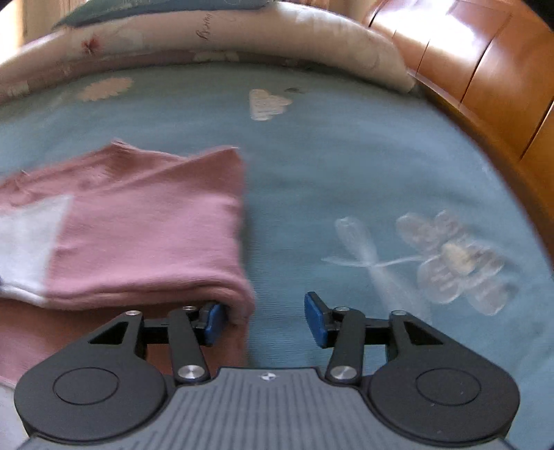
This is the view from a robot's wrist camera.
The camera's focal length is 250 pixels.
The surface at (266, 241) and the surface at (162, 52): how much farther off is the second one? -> Seen from the camera, the surface at (162, 52) lies further off than the surface at (266, 241) by about 308 millimetres.
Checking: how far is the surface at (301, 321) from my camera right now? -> Looking through the camera, the surface at (301, 321) is about 167 millimetres away.
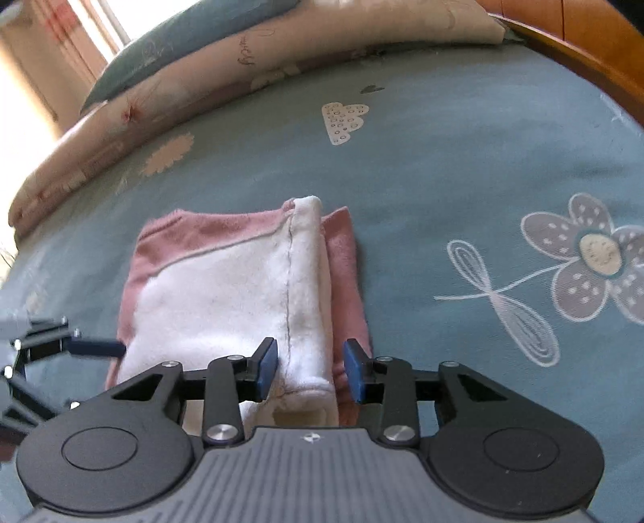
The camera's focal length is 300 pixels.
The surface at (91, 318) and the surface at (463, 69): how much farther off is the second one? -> Seen from the camera, the surface at (463, 69) lies further off than the surface at (91, 318) by about 59 millimetres.
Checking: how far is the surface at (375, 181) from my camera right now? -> Looking through the camera, the surface at (375, 181) is about 292 millimetres away.
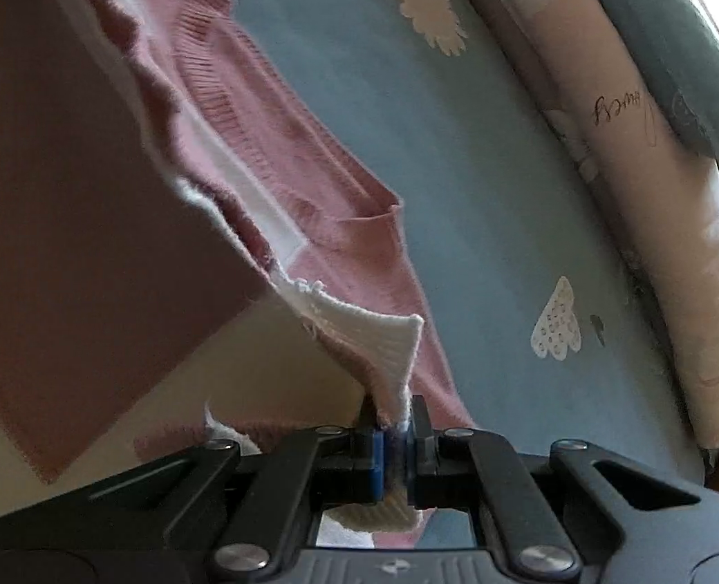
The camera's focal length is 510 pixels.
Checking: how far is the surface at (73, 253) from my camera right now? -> Looking through the camera, the surface at (73, 253) is about 170 millimetres away.
